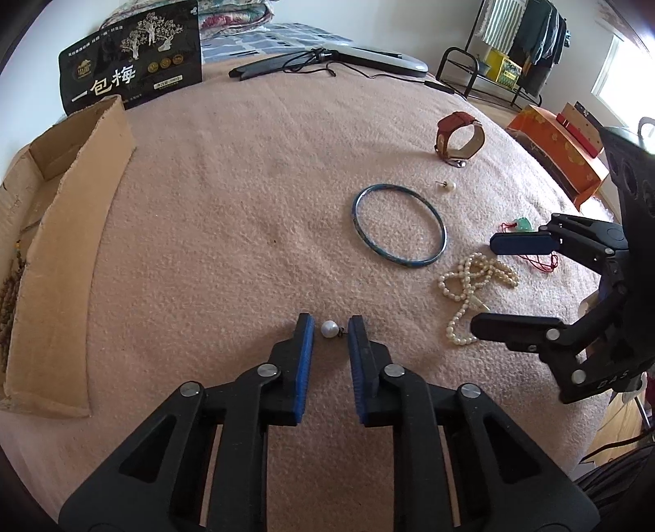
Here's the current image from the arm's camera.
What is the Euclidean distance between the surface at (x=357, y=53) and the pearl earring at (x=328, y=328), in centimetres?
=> 50.1 centimetres.
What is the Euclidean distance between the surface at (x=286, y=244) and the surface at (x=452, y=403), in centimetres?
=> 11.6 centimetres.
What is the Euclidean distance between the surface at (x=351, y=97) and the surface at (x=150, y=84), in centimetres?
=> 29.6 centimetres.
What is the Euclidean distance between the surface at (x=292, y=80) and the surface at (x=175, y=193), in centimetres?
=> 25.6 centimetres.
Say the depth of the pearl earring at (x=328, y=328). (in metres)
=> 0.117 metres.
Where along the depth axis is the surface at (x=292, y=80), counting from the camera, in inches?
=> 11.5 inches.
